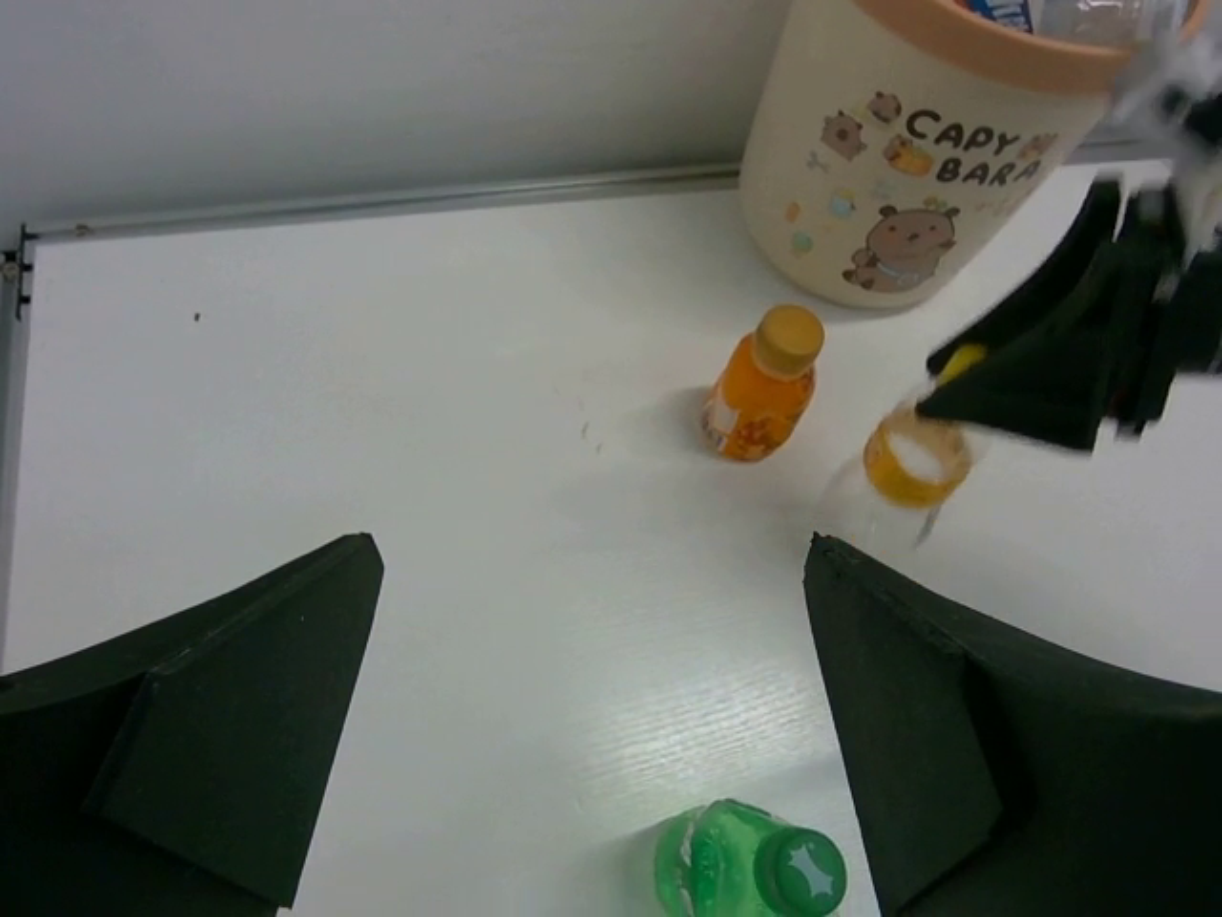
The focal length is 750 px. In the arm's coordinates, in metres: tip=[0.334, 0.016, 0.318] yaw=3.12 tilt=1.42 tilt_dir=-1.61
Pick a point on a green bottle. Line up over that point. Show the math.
Green bottle: at (728, 858)
Where the gripper would land: (537, 783)
Gap right in the picture ≈ 0.076 m
Gap up in the picture ≈ -0.043 m
Picture right, in the arm's axes = (cos(yaw), sin(yaw)) = (cos(3.12), sin(3.12)) = (-1.000, 0.022)
Picture up, in the arm's axes = (-sin(yaw), cos(yaw)) = (-0.022, -1.000)
Move = gap right × picture right + gap up × picture up = 0.076 × (-1.000, 0.022) + (-0.043) × (-0.022, -1.000) = (-0.075, 0.045) m
Goal = tip + move = (0.334, 0.016) + (-0.075, 0.045) = (0.259, 0.061) m
Distance to move = √((-0.075)² + 0.045²) = 0.087 m
Already lined up (within 0.02 m)? 0.087 ≥ 0.02, so no
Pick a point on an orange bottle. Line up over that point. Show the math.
Orange bottle: at (757, 402)
Where the gripper would land: (537, 783)
Gap right in the picture ≈ 0.127 m
Gap up in the picture ≈ 0.217 m
Picture right, in the arm's axes = (cos(yaw), sin(yaw)) = (cos(3.12), sin(3.12)) = (-1.000, 0.022)
Picture up, in the arm's axes = (-sin(yaw), cos(yaw)) = (-0.022, -1.000)
Move = gap right × picture right + gap up × picture up = 0.127 × (-1.000, 0.022) + 0.217 × (-0.022, -1.000) = (-0.132, -0.214) m
Goal = tip + move = (0.334, 0.016) + (-0.132, -0.214) = (0.202, -0.198) m
Distance to move = √((-0.132)² + (-0.214)²) = 0.251 m
Already lined up (within 0.02 m)? 0.251 ≥ 0.02, so no
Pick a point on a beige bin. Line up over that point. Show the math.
Beige bin: at (913, 119)
Where the gripper would land: (537, 783)
Gap right in the picture ≈ 0.210 m
Gap up in the picture ≈ 0.357 m
Picture right, in the arm's axes = (cos(yaw), sin(yaw)) = (cos(3.12), sin(3.12)) = (-1.000, 0.022)
Picture up, in the arm's axes = (-sin(yaw), cos(yaw)) = (-0.022, -1.000)
Move = gap right × picture right + gap up × picture up = 0.210 × (-1.000, 0.022) + 0.357 × (-0.022, -1.000) = (-0.218, -0.352) m
Goal = tip + move = (0.334, 0.016) + (-0.218, -0.352) = (0.116, -0.336) m
Distance to move = √((-0.218)² + (-0.352)²) = 0.414 m
Already lined up (within 0.02 m)? 0.414 ≥ 0.02, so no
